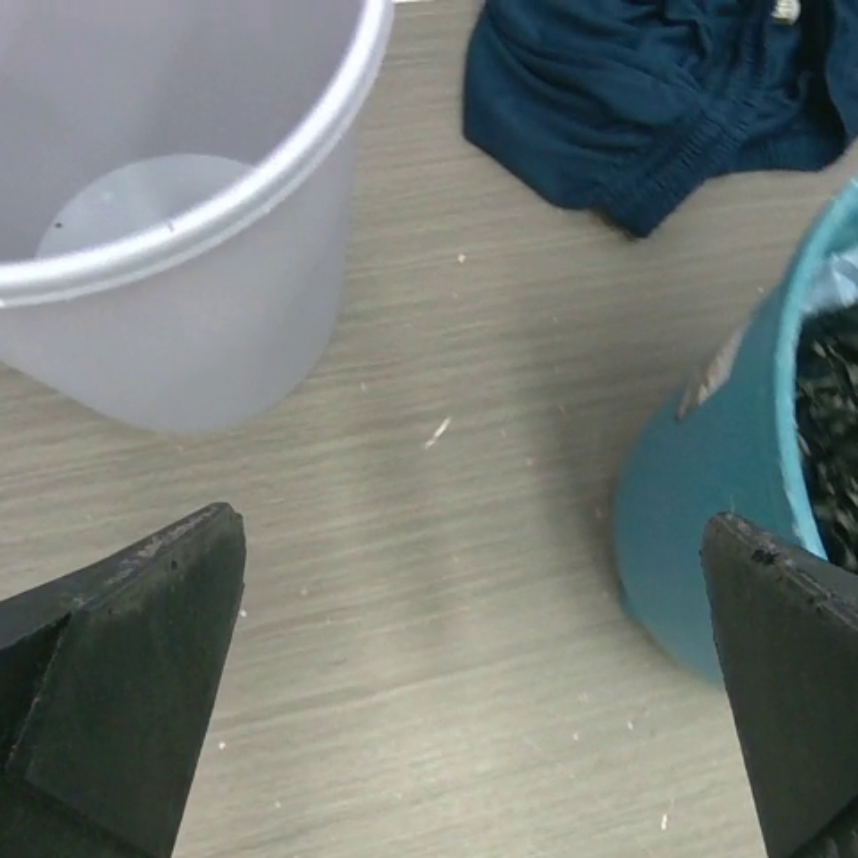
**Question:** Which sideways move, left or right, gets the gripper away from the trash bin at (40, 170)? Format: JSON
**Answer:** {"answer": "right"}

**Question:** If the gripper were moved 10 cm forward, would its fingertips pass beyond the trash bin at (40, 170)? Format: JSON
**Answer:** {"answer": false}

